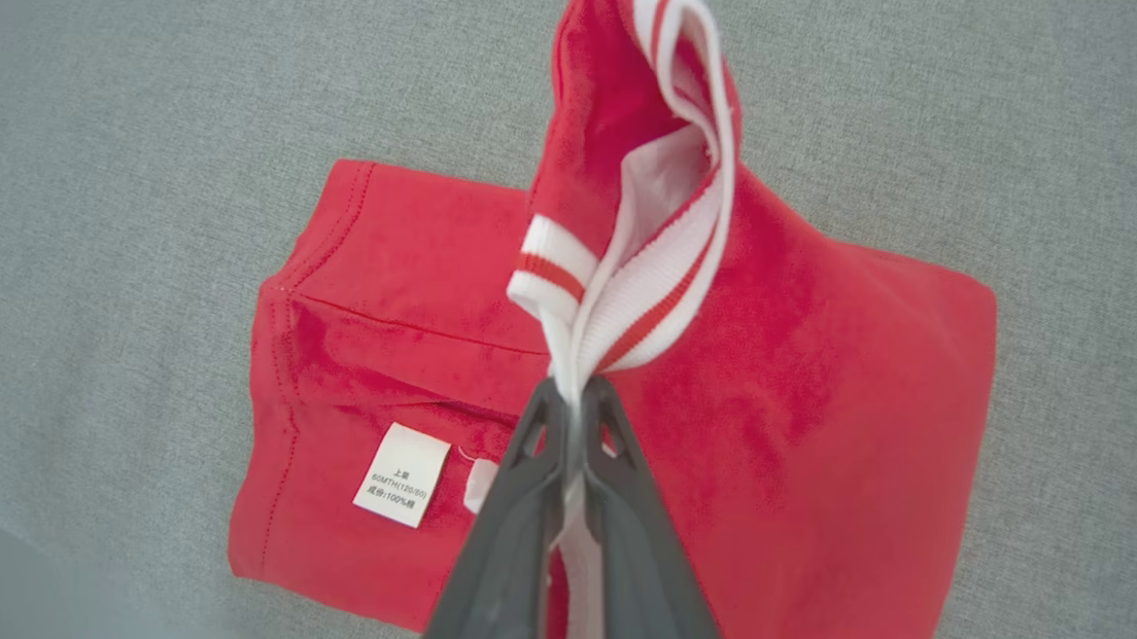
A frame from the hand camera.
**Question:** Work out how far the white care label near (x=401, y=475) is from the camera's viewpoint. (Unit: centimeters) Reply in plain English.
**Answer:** In camera coordinates, the white care label near (x=401, y=475) has a depth of 18.1 cm.

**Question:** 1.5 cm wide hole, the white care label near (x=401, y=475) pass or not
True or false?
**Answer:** False

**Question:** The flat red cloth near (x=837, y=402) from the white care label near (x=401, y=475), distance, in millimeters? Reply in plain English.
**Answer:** Going straight from the flat red cloth near (x=837, y=402) to the white care label near (x=401, y=475) covers 152 mm.

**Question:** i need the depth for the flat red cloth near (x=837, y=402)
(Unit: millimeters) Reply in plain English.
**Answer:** The distance from the camera to the flat red cloth near (x=837, y=402) is 163 mm.

